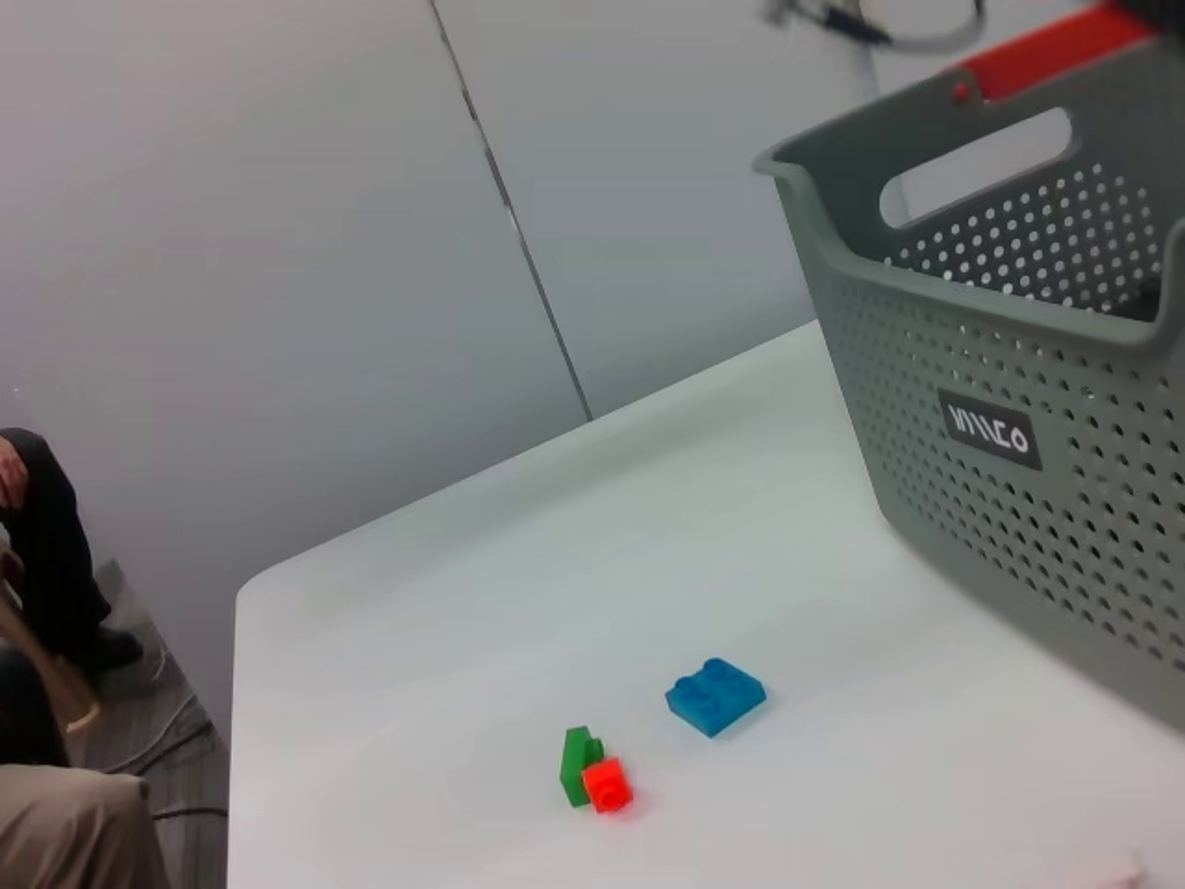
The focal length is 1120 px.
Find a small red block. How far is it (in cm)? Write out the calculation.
Pixel: (606, 786)
Opposite edges: (597, 763), (616, 809)
Span in the image = sqrt((616 - 597)^2 + (809 - 763)^2) = 50 px
Actual span: about 2.0 cm
Distance = focal length * actual span / span in the image = 1120 * 2.0 / 50 = 44.8 cm
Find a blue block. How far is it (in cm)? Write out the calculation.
Pixel: (723, 693)
Opposite edges: (681, 718), (745, 673)
Span in the image = sqrt((745 - 681)^2 + (718 - 673)^2) = 78 px
Actual span: about 3.4 cm
Distance = focal length * actual span / span in the image = 1120 * 3.4 / 78 = 48.8 cm
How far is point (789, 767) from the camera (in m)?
0.450
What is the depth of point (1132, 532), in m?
0.357
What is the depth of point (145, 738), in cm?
221.2
